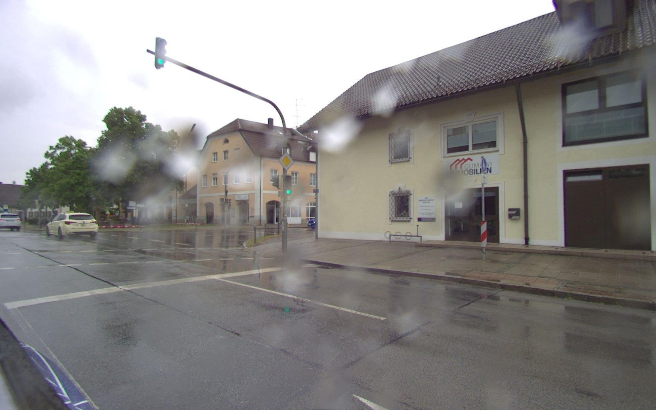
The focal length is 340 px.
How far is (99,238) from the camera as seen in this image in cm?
1947

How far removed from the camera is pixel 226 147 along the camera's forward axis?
43.4 m

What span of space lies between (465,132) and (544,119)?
9.90 ft

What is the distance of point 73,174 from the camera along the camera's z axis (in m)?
49.1

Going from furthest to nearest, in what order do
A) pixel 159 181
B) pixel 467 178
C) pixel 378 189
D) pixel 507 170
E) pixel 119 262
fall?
pixel 159 181, pixel 378 189, pixel 467 178, pixel 507 170, pixel 119 262

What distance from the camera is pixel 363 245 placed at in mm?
15486

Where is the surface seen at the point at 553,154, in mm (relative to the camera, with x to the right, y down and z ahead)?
(8049, -1664, 11889)

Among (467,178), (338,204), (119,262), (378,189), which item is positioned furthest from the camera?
(338,204)

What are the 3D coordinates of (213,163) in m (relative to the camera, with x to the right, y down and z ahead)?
(-14.57, -5.25, 45.28)

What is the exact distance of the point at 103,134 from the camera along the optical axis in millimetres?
39297

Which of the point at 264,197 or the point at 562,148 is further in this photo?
the point at 264,197

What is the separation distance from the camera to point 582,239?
445 inches

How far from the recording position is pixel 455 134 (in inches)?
581

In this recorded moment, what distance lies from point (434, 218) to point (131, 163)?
33760 millimetres

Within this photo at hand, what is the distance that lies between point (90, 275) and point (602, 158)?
15.1 meters

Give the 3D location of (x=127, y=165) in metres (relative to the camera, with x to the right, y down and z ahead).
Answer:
(-20.62, -3.93, 36.03)

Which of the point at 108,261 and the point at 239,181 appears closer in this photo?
the point at 108,261

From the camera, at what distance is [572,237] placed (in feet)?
37.8

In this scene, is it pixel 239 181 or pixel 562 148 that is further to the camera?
pixel 239 181

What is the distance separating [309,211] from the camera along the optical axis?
44405mm

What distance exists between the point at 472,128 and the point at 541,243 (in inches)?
197

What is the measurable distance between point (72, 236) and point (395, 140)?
17488 millimetres

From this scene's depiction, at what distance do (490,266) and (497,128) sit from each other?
592cm
